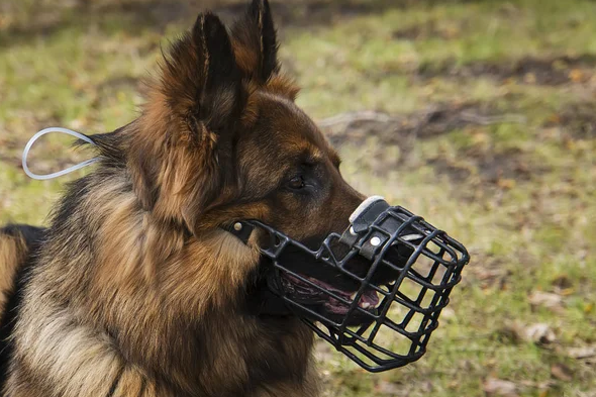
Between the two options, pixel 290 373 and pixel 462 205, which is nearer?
pixel 290 373

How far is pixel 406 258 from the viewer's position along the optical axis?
9.17 feet

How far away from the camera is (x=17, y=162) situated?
6961mm

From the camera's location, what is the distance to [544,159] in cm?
728

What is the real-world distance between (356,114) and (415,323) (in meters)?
3.83

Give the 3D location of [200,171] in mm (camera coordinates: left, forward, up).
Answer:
(359, 2609, 101)

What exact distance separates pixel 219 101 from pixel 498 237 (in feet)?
12.5

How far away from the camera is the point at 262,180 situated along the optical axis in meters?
2.73

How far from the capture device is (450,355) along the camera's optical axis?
4.44 meters

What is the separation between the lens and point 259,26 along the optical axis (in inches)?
123

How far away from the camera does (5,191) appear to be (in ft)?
21.0

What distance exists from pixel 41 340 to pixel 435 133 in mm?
5653

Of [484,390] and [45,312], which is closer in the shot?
[45,312]

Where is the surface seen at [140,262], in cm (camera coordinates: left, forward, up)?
(60, 268, -24)

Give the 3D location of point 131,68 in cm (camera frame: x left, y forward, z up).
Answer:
(232, 989, 182)

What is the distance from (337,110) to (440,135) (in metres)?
1.30

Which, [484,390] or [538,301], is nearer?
[484,390]

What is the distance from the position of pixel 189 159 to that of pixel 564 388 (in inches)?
106

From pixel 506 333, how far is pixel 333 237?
2.37 metres

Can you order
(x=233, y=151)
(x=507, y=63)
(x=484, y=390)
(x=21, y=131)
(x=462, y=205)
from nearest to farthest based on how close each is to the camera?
(x=233, y=151), (x=484, y=390), (x=462, y=205), (x=21, y=131), (x=507, y=63)

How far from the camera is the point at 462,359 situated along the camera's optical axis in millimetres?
4401

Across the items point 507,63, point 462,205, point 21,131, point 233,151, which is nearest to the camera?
point 233,151

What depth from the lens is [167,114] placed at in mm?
2622
